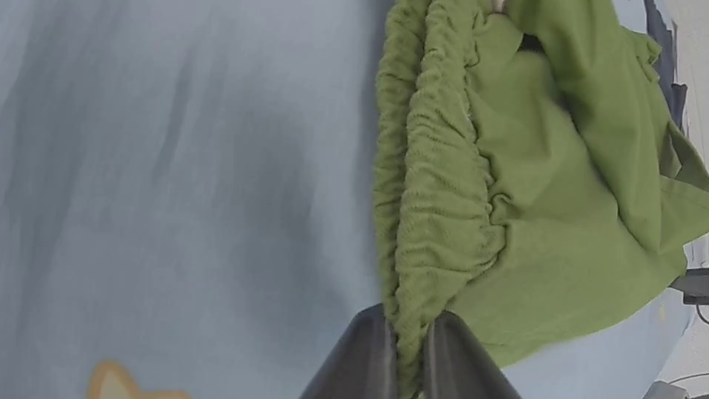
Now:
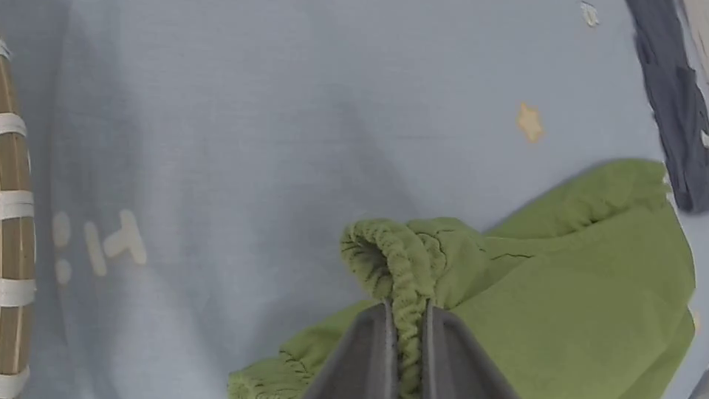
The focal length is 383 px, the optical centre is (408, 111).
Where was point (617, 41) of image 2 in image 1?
[635, 24]
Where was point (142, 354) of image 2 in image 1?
out of view
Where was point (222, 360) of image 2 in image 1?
out of view
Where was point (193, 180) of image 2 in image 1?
out of view
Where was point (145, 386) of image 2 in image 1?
out of view
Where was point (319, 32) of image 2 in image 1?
out of view
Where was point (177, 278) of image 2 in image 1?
out of view
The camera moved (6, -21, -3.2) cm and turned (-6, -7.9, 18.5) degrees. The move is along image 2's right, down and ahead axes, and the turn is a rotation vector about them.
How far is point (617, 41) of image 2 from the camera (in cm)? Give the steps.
In image 1: (635, 24)
Lens distortion: too large to triangulate
Estimated depth: about 50.6 cm
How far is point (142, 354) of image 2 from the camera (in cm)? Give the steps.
In image 1: out of view, so can't triangulate
Estimated depth: about 14.2 cm
